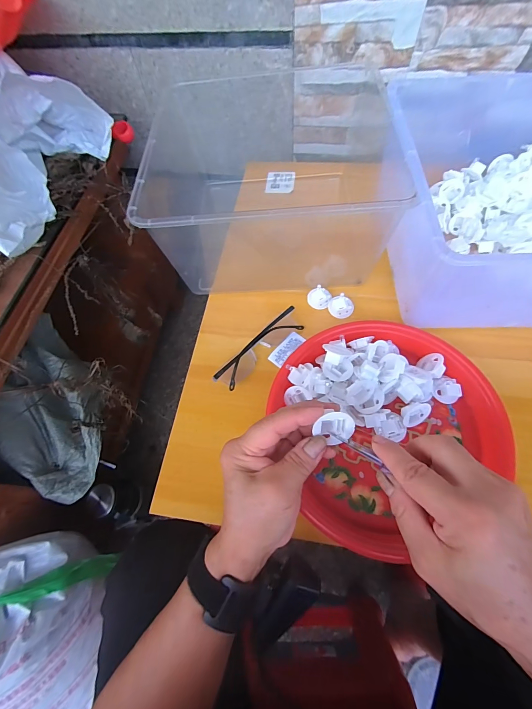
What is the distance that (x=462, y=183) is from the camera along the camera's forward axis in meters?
0.44

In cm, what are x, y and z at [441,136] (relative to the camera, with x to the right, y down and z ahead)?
(28.9, -35.9, 50.3)

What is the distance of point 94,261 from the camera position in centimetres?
51.7

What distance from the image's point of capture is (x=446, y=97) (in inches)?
18.18

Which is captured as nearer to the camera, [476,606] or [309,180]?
[476,606]

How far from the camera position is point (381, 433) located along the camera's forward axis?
1.049 feet

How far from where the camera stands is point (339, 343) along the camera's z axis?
353 mm

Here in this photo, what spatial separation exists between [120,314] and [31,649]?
50.9cm

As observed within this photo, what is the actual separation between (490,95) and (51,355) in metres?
0.79

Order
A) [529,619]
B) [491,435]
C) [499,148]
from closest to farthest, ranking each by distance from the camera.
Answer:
1. [529,619]
2. [491,435]
3. [499,148]

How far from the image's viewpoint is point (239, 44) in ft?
1.56

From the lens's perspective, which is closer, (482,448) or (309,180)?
(482,448)

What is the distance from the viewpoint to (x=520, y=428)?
498 mm

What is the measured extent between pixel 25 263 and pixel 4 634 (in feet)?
1.67

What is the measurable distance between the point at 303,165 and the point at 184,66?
257 millimetres

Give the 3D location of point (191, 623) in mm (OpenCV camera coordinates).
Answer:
(-54, 193, 219)

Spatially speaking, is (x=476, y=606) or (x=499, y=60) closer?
(x=476, y=606)

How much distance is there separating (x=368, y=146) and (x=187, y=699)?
0.74 metres

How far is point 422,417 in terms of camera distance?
0.33 m

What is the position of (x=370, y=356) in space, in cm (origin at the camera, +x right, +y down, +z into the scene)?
(11.7, 0.3, 34.2)

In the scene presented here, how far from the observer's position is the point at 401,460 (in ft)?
0.67

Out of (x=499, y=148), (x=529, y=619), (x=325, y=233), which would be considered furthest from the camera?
(x=499, y=148)

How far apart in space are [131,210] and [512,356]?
483 millimetres
